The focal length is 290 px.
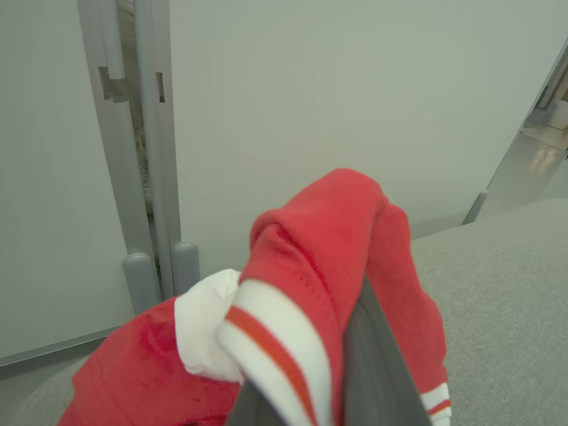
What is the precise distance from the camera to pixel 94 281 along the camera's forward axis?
497 mm

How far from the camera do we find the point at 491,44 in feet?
1.840

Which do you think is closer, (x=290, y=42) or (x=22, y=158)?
(x=22, y=158)

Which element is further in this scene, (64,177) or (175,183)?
(175,183)

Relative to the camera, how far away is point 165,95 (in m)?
0.412

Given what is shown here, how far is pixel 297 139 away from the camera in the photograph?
52.3 cm

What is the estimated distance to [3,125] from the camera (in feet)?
1.162

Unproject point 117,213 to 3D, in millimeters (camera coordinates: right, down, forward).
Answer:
(-248, 1, 460)

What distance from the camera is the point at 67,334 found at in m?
0.525

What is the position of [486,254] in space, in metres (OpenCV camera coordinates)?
(0.277, 0.056, 0.360)

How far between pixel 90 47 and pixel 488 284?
535 mm

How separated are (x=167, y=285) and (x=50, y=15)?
40.6 centimetres

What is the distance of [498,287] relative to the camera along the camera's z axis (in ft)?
0.992

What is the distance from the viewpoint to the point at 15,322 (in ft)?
1.554

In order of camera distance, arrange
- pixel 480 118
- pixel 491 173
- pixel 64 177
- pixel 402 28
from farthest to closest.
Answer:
pixel 491 173 > pixel 480 118 > pixel 402 28 > pixel 64 177

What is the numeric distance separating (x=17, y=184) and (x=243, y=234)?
1.075 feet

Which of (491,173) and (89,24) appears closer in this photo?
(89,24)

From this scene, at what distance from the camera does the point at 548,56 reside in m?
0.651

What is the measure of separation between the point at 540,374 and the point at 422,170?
1.834 ft

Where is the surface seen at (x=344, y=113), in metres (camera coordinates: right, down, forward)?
(0.112, -0.182, 0.530)

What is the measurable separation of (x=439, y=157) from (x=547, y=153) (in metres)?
2.512

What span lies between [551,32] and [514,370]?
0.817 meters

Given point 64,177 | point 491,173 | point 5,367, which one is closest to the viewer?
point 64,177
